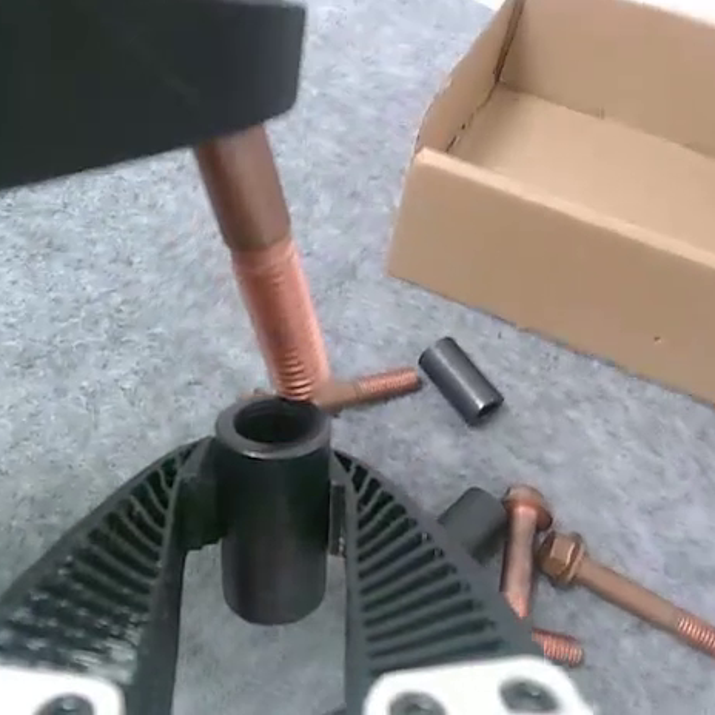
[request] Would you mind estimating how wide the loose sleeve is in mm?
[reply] 18 mm.
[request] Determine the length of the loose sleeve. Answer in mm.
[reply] 36 mm.
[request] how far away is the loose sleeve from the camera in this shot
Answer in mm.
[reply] 276 mm.
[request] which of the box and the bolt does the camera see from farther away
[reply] The box.
